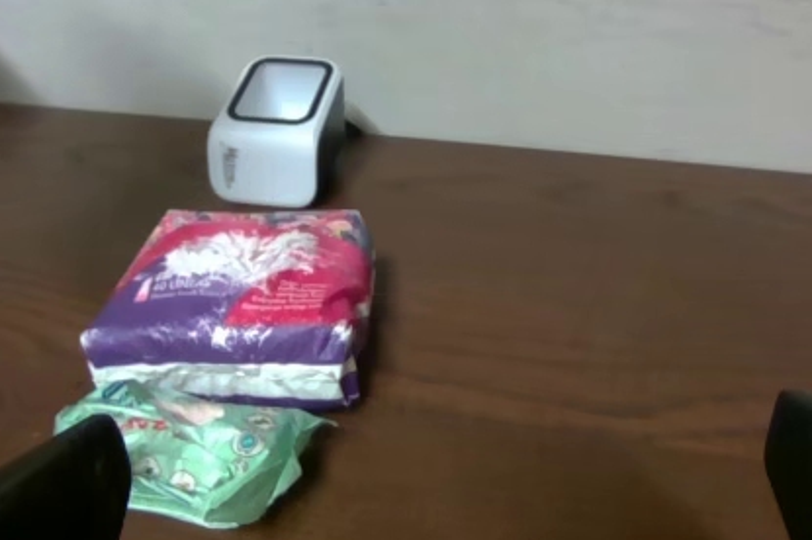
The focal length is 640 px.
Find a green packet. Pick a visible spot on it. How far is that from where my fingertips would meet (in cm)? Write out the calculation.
Where the fingertips would meet: pixel (431, 463), depth: about 9.5 cm
Green packet: pixel (214, 450), depth: about 25.4 cm
Ahead = object depth - fingertip depth = 25.4 - 9.5 = 15.9 cm
Right of the fingertips: about -8.7 cm
Down from the fingertips: about 5.4 cm
Distance = sqrt(ahead^2 + right^2 + down^2) = sqrt(15.9^2 + (-8.7)^2 + 5.4^2) = 18.9 cm
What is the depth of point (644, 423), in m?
0.321
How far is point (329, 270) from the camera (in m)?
0.328
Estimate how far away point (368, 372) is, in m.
0.349
